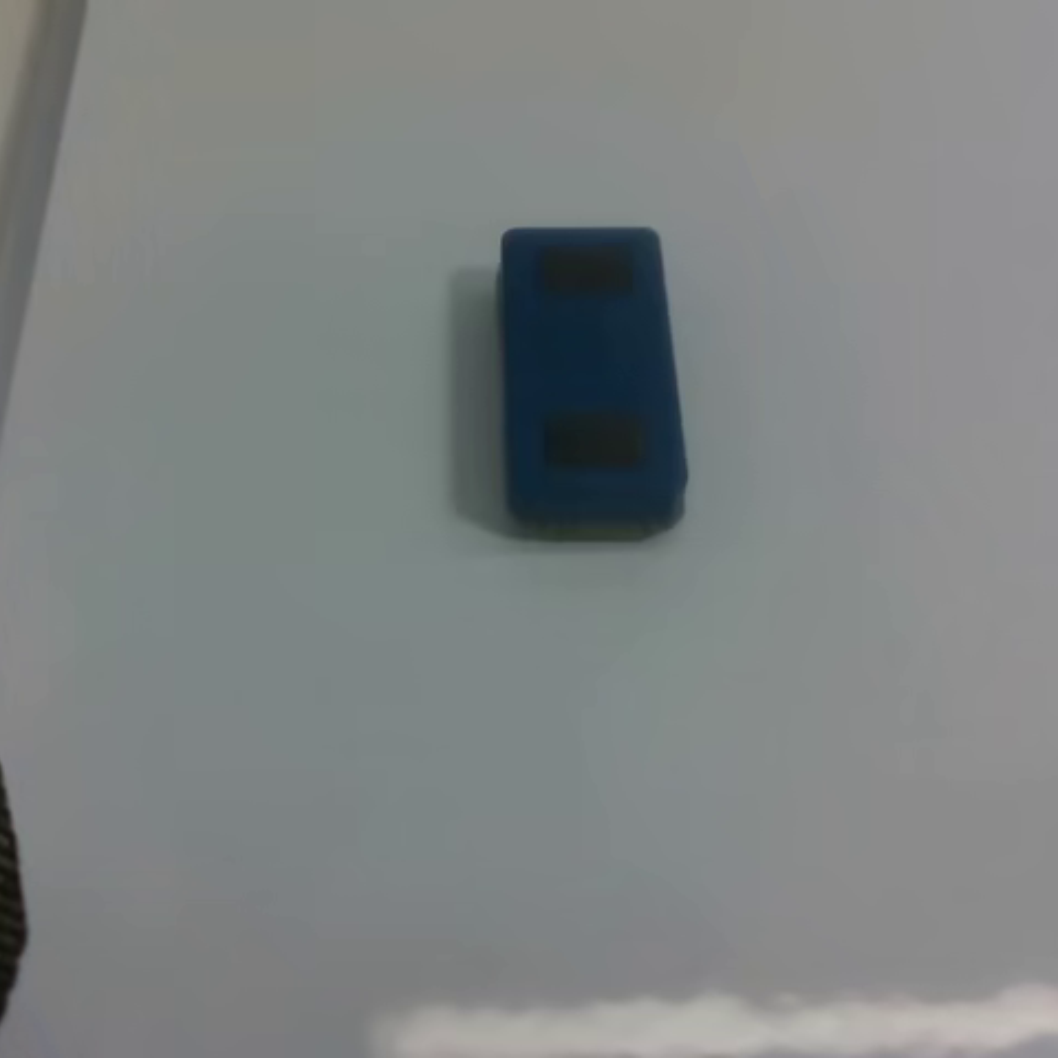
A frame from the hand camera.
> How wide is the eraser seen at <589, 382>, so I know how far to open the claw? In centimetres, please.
5.5
